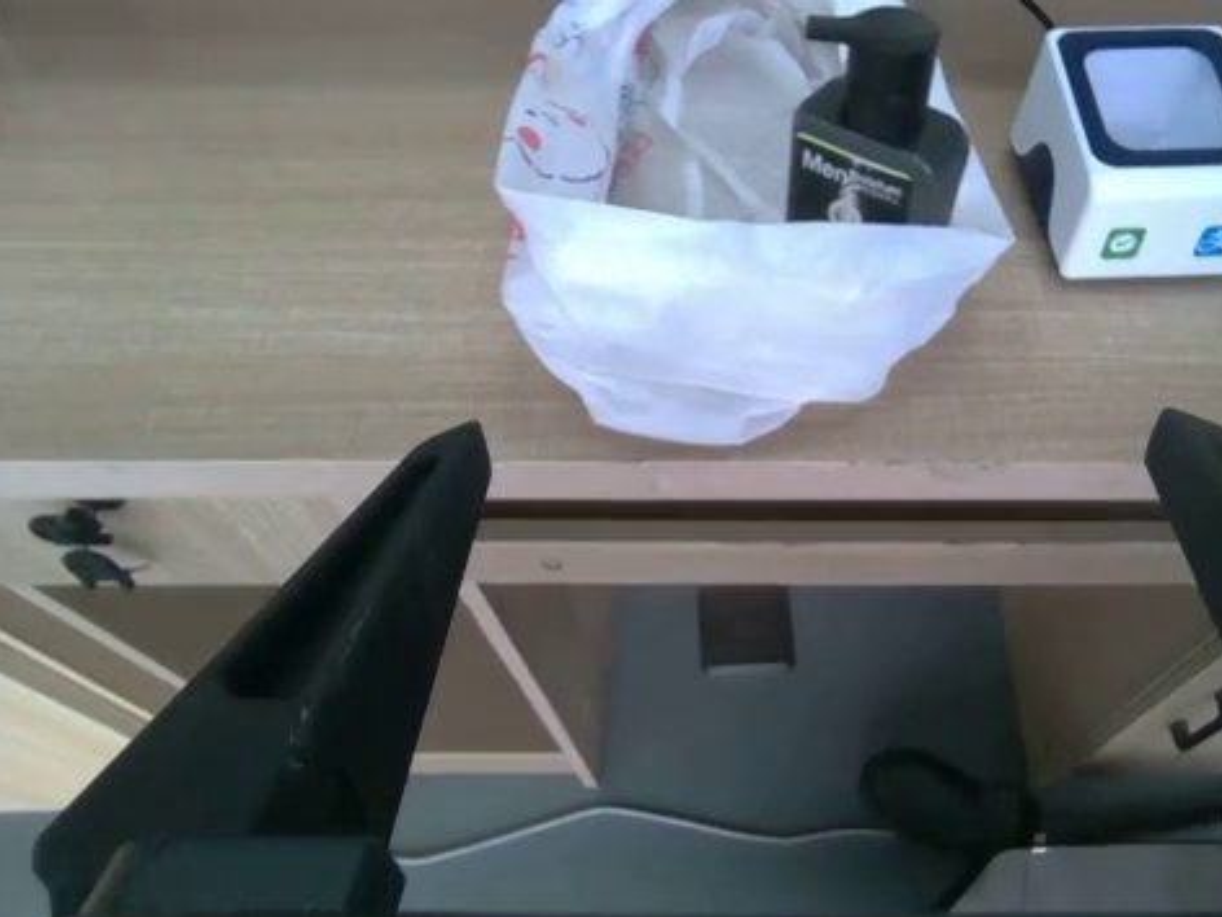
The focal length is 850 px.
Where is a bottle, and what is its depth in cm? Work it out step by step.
Pixel: (881, 151)
Edge pixels: (796, 112), (951, 117)
Apparent span = sqrt((951 - 796)^2 + (117 - 112)^2) = 155 px
Actual span: about 5.8 cm
Depth = focal length * actual span / apparent span = 850 * 5.8 / 155 = 31.8 cm
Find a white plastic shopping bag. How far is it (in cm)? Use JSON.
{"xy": [715, 314], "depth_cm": 31.9}
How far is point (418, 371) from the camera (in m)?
0.378
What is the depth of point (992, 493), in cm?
37.0
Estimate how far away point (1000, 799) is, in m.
0.961
